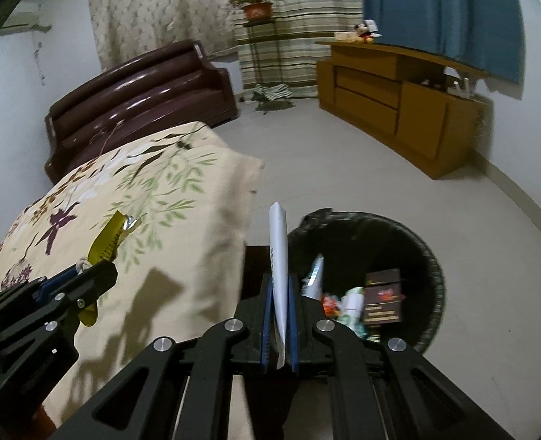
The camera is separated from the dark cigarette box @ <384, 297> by 28.2 cm.
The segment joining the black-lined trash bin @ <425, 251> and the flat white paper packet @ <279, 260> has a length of 24.6 cm.
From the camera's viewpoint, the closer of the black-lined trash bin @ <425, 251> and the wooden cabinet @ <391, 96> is the black-lined trash bin.
